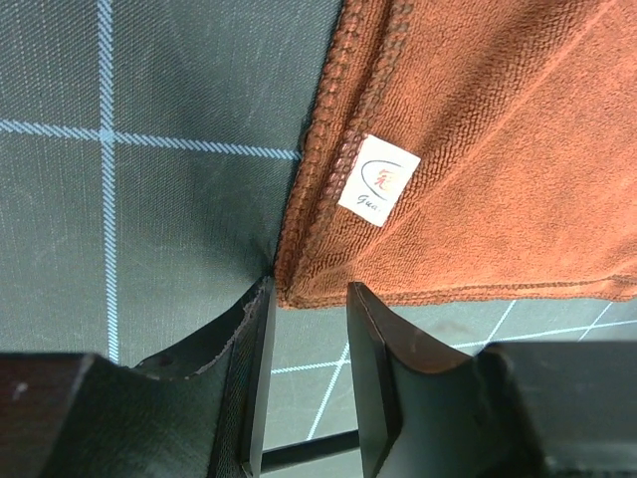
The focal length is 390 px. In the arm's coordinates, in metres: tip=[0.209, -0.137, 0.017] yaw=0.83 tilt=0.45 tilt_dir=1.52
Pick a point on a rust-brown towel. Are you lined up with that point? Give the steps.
Rust-brown towel: pixel (478, 149)
Going straight down, the gripper lands at: (309, 287)
Offset right in the picture ~ 0.059 m
Offset up in the picture ~ 0.050 m
Picture right, in the arm's axes = (cos(yaw), sin(yaw)) = (cos(0.83), sin(0.83)) = (0.675, 0.738)
Picture up, in the arm's axes = (-sin(yaw), cos(yaw)) = (-0.738, 0.675)
Move = offset right * picture right + offset up * picture up = 0.059 * (0.675, 0.738) + 0.050 * (-0.738, 0.675) = (0.003, 0.077) m
Goal = tip + move = (0.209, -0.137) + (0.003, 0.077) = (0.212, -0.060) m
Distance to move = sqrt(0.003**2 + 0.077**2) = 0.077 m
Lined up (within 0.02 m)? 0.077 >= 0.02, so no
